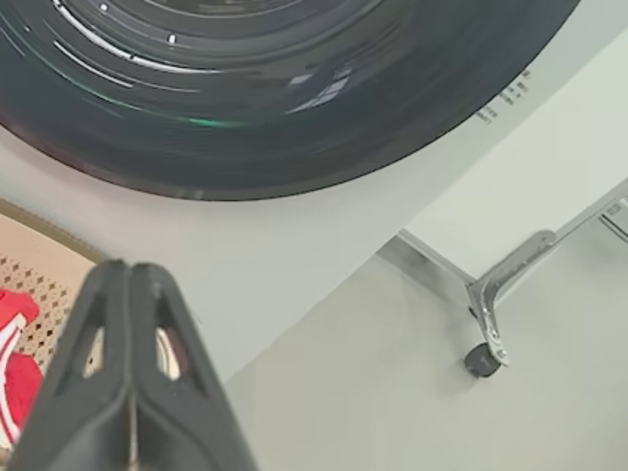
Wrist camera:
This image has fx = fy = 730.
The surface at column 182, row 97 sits fifty-two centimetres from the camera.
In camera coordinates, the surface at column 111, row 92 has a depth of fifty-one centimetres.
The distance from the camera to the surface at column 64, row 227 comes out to sixty centimetres.
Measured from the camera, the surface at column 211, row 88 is fifty-three centimetres away.
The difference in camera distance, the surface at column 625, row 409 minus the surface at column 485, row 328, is thirty-nine centimetres.
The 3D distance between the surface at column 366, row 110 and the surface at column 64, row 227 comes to twenty-seven centimetres.
